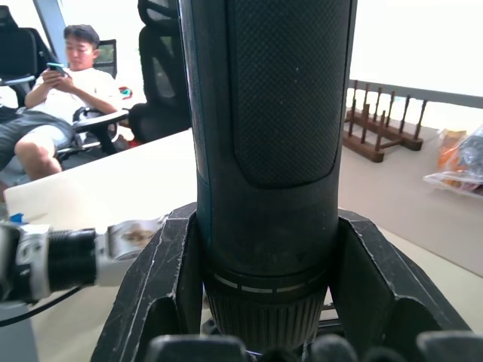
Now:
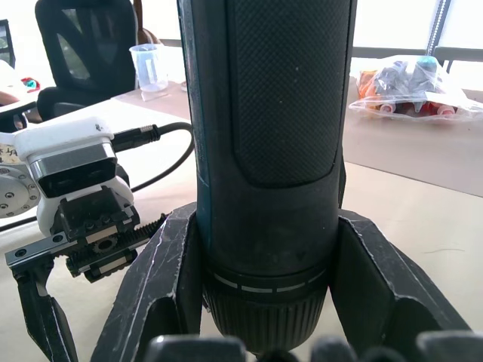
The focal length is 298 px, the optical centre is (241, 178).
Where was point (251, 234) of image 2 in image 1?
on the gripper
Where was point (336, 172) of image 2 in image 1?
on the gripper
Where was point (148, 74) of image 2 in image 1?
hidden
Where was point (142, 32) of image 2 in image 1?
hidden
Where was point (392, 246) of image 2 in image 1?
on the gripper
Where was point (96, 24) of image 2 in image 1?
hidden
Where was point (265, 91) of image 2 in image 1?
on the gripper
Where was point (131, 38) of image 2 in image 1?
hidden
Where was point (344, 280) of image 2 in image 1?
on the gripper
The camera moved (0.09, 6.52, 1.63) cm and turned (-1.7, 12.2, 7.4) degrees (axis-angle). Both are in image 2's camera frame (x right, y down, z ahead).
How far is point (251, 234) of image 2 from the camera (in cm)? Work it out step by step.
Match in image 1: it moves with the camera, so can't triangulate
Estimated depth ≈ 6.9 cm
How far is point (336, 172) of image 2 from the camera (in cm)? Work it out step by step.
Match in image 1: it moves with the camera, so can't triangulate
Estimated depth ≈ 7.0 cm
